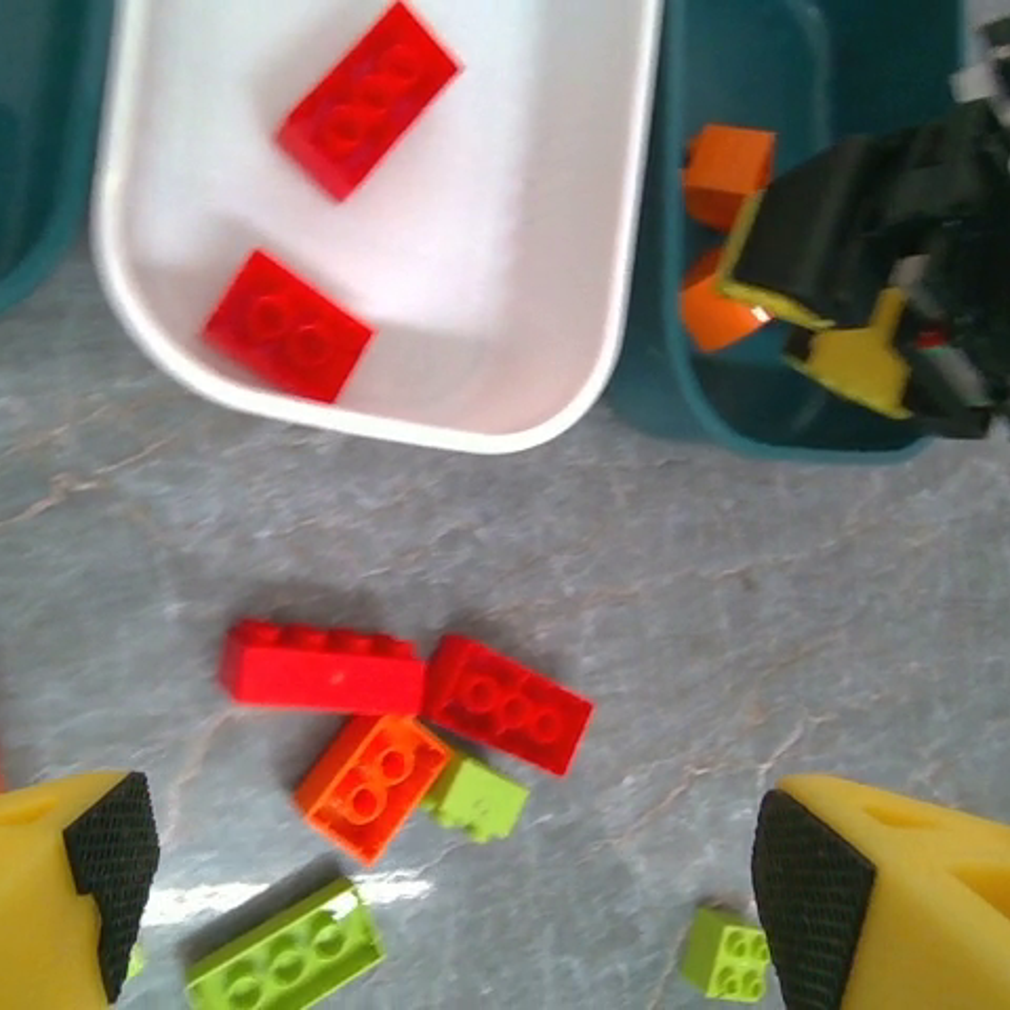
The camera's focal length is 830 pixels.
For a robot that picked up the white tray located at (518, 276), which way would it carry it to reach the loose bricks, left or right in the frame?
left

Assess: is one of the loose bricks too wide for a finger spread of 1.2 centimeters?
yes

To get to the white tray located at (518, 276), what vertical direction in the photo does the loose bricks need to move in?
up

